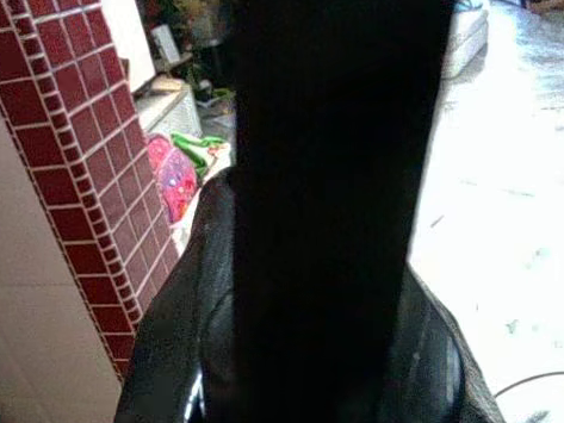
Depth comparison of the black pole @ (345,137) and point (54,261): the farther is point (54,261).
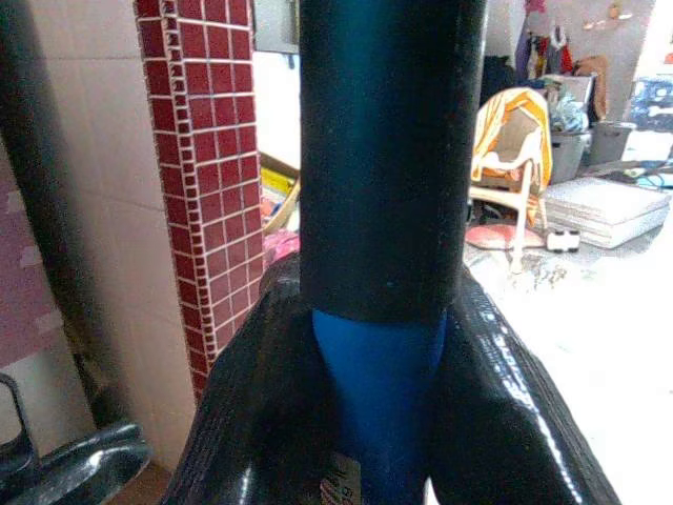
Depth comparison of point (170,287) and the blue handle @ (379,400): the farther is point (170,287).
